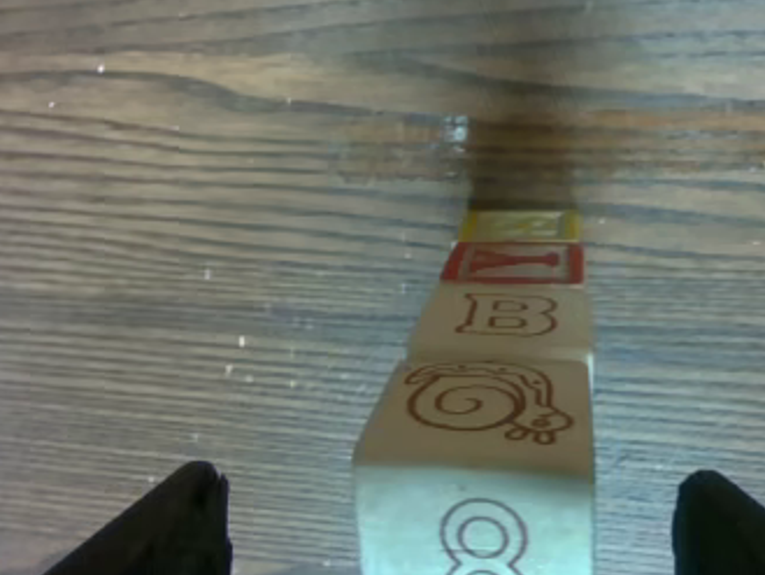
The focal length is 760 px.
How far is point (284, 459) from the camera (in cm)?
23.8
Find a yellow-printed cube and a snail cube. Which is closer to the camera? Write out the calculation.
Yellow-printed cube: at (494, 224), depth ≈ 19.4 cm
Snail cube: at (473, 457), depth ≈ 9.1 cm
Comparison: 9.1 < 19.4
Closer: snail cube
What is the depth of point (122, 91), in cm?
21.3
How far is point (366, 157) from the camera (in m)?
0.209
